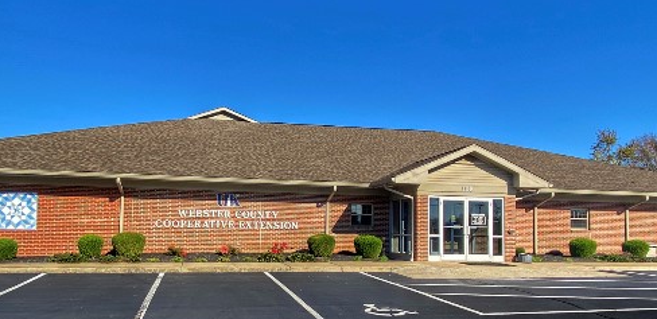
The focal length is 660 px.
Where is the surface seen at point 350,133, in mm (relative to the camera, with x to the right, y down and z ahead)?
(971, -1125, 28842)

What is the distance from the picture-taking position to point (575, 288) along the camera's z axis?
47.7 feet

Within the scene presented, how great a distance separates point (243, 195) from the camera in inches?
854

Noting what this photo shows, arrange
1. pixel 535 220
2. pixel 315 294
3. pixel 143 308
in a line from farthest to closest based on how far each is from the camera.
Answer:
pixel 535 220 > pixel 315 294 > pixel 143 308

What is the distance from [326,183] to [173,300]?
10.6 meters

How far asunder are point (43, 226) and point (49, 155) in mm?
2330

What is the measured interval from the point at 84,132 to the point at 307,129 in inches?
367

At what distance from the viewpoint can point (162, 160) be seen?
2151 centimetres

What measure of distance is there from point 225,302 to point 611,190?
17.4 metres

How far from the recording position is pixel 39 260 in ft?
61.4

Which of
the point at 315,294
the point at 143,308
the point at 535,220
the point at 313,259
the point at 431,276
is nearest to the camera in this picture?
the point at 143,308

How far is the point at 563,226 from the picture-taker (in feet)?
79.6

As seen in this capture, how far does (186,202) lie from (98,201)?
2696mm

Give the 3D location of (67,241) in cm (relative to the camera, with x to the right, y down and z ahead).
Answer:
(-800, 252, 2000)

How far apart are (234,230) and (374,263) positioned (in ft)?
16.3

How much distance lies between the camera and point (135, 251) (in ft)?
63.7

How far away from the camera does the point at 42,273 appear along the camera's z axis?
15.8 meters

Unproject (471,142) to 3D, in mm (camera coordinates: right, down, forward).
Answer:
(6135, -751, 28232)

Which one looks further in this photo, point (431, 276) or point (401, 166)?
point (401, 166)

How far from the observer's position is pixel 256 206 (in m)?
21.8

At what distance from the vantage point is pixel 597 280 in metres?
16.7

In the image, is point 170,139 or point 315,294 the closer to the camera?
point 315,294

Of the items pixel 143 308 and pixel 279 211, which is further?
pixel 279 211
